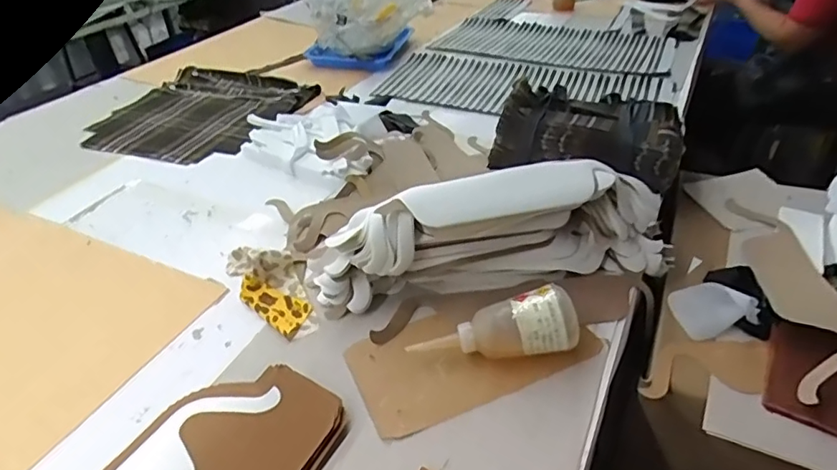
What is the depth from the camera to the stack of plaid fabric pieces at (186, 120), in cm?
109.3
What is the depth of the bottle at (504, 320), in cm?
55.7
